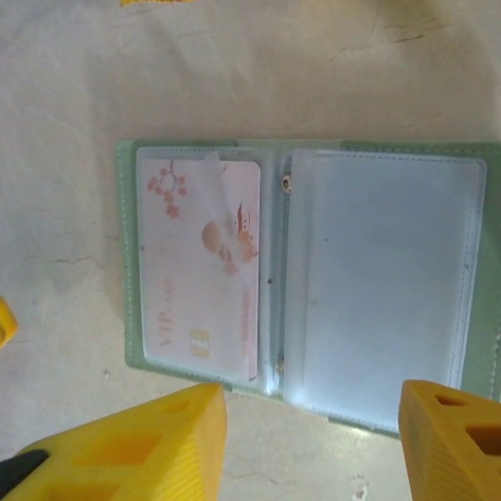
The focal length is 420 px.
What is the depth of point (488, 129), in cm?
12.7
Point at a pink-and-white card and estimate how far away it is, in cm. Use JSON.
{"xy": [198, 268], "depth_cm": 16.8}
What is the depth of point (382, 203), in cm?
13.5
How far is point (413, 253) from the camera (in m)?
0.133
